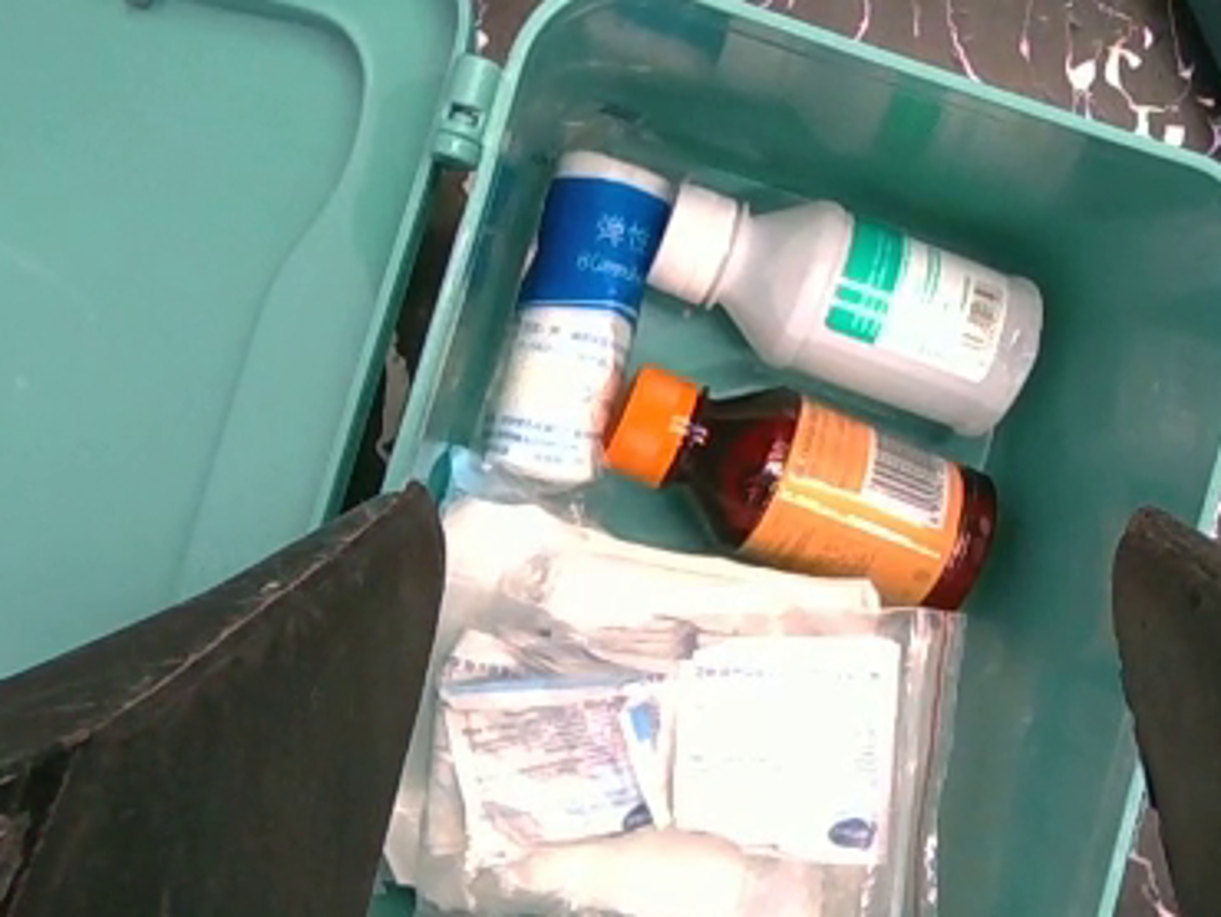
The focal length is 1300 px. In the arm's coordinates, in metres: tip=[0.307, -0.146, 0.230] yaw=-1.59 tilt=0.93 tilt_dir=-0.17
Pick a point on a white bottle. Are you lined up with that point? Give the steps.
White bottle: pixel (849, 305)
Going straight down, the gripper lands at: (635, 470)
Offset right in the picture ~ 0.052 m
Offset up in the picture ~ 0.041 m
Picture right, in the arm's axes = (cos(yaw), sin(yaw)) = (cos(-1.59), sin(-1.59)) = (-0.019, -1.000)
Picture up, in the arm's axes = (-sin(yaw), cos(yaw)) = (1.000, -0.019)
Move = offset right * picture right + offset up * picture up = 0.052 * (-0.019, -1.000) + 0.041 * (1.000, -0.019) = (0.040, -0.053) m
Target = tip + move = (0.307, -0.146) + (0.040, -0.053) = (0.347, -0.199) m
Distance to move = sqrt(0.040**2 + (-0.053)**2) = 0.066 m
Lined up (within 0.02 m)? 0.066 >= 0.02, so no
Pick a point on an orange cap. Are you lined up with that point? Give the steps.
Orange cap: pixel (658, 407)
Going straight down, the gripper lands at: (635, 470)
Offset right in the picture ~ 0.006 m
Offset up in the picture ~ 0.015 m
Picture right, in the arm's axes = (cos(yaw), sin(yaw)) = (cos(-1.59), sin(-1.59)) = (-0.019, -1.000)
Picture up, in the arm's axes = (-sin(yaw), cos(yaw)) = (1.000, -0.019)
Move = offset right * picture right + offset up * picture up = 0.006 * (-0.019, -1.000) + 0.015 * (1.000, -0.019) = (0.015, -0.006) m
Target = tip + move = (0.307, -0.146) + (0.015, -0.006) = (0.322, -0.152) m
Distance to move = sqrt(0.015**2 + (-0.006)**2) = 0.016 m
Lined up (within 0.02 m)? 0.016 < 0.02, so yes
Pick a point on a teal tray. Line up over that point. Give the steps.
Teal tray: pixel (107, 100)
Going straight down, the gripper lands at: (635, 470)
Offset right in the picture ~ -0.112 m
Offset up in the picture ~ 0.077 m
Picture right, in the arm's axes = (cos(yaw), sin(yaw)) = (cos(-1.59), sin(-1.59)) = (-0.019, -1.000)
Picture up, in the arm's axes = (-sin(yaw), cos(yaw)) = (1.000, -0.019)
Move = offset right * picture right + offset up * picture up = -0.112 * (-0.019, -1.000) + 0.077 * (1.000, -0.019) = (0.079, 0.111) m
Target = tip + move = (0.307, -0.146) + (0.079, 0.111) = (0.386, -0.035) m
Distance to move = sqrt(0.079**2 + 0.111**2) = 0.136 m
Lined up before the move (within 0.02 m)? 0.136 >= 0.02, so no
